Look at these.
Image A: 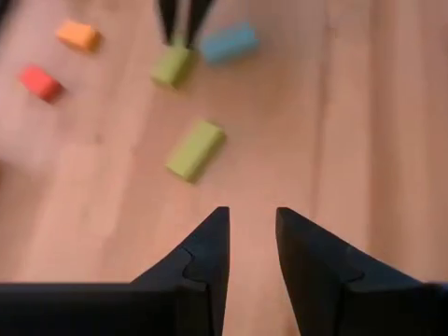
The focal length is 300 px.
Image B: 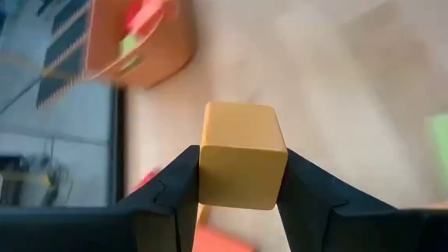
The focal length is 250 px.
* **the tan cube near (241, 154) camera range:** 3.2 inches.
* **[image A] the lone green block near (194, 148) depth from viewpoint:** 11.9 inches.
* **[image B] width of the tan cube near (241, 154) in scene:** 1.1 inches.
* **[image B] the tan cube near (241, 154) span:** 1.6 inches.
